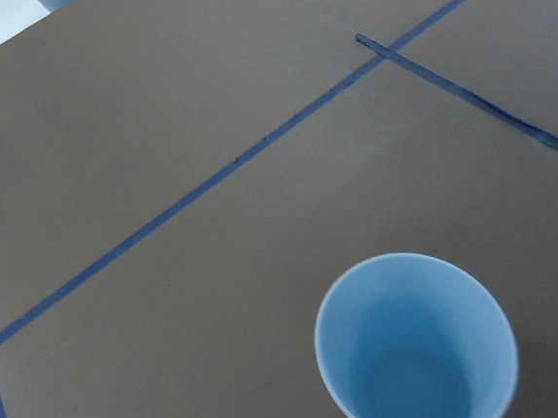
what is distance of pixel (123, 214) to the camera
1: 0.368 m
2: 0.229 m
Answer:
1
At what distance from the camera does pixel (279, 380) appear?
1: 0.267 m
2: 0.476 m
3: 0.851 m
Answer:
1
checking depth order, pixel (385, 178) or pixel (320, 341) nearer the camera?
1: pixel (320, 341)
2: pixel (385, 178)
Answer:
1
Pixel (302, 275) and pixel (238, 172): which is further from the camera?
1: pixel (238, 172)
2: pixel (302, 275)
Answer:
1
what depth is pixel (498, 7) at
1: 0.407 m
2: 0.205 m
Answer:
1
